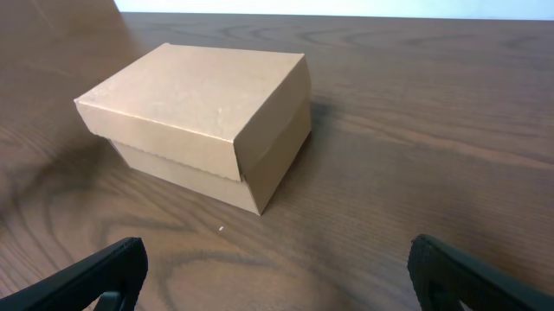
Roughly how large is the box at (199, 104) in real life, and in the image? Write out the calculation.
Physical span ~ 21.8 cm
Edge pixels: (116, 74), (302, 142)
Apparent span = sqrt((302 - 116)**2 + (142 - 74)**2) = 198 px
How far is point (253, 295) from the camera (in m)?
0.220
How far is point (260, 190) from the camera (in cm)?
25.6
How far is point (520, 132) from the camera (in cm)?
28.9
